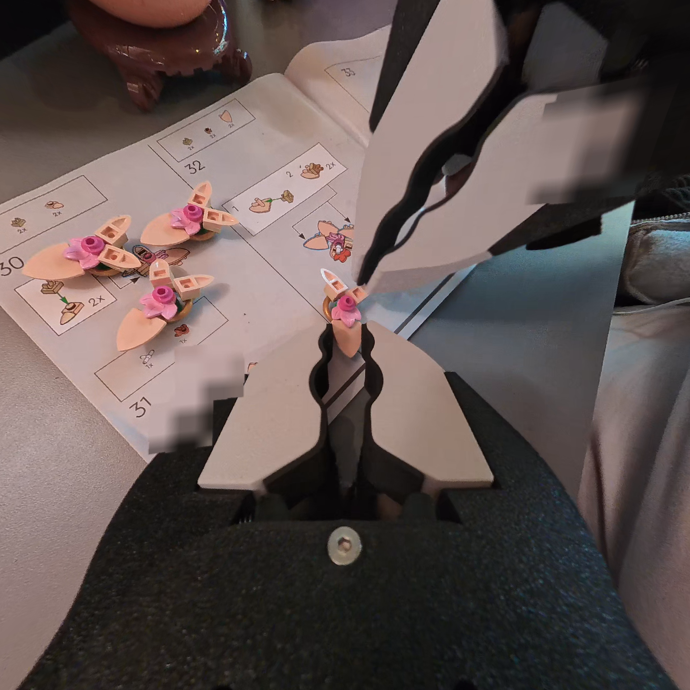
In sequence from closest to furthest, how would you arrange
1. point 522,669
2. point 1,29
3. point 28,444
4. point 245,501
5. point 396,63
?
point 522,669 → point 245,501 → point 396,63 → point 28,444 → point 1,29

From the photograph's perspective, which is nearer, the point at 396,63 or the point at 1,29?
the point at 396,63

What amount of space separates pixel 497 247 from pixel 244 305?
0.11m

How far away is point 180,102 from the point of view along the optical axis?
0.552 ft

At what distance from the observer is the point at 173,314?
0.411 feet

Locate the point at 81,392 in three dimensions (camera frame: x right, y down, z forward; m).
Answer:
(-0.110, 0.020, 0.120)

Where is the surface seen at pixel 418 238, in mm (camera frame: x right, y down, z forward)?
(26, -38, 104)

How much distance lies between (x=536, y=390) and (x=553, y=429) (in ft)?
0.07

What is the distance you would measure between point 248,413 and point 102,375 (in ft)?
0.29

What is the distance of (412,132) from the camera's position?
94 mm

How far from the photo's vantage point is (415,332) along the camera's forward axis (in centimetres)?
16.0

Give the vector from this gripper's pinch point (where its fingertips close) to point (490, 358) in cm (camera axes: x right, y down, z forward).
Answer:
(8.3, 1.7, 2.1)

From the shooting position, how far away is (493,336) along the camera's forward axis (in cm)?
16.9

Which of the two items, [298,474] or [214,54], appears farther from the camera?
[214,54]

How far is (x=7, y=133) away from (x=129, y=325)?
124mm

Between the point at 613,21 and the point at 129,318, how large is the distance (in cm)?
17.6

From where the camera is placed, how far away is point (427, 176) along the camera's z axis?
104mm

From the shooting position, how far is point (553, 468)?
154mm

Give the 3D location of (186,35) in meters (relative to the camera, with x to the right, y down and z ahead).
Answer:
(-0.081, -0.159, 0.149)

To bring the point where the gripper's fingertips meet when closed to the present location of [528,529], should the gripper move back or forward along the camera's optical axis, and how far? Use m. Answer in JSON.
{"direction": "back", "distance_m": 0.089}

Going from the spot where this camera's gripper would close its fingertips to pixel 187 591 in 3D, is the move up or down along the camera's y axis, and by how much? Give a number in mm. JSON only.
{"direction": "down", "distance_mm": 47}

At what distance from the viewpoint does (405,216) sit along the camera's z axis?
11.3cm

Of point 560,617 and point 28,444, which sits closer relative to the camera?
point 560,617

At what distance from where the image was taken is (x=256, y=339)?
5.55 inches

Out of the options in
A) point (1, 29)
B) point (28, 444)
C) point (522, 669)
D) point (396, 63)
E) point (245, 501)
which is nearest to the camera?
point (522, 669)

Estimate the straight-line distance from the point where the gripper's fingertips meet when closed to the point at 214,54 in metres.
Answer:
0.16

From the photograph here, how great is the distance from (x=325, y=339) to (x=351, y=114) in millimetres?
167
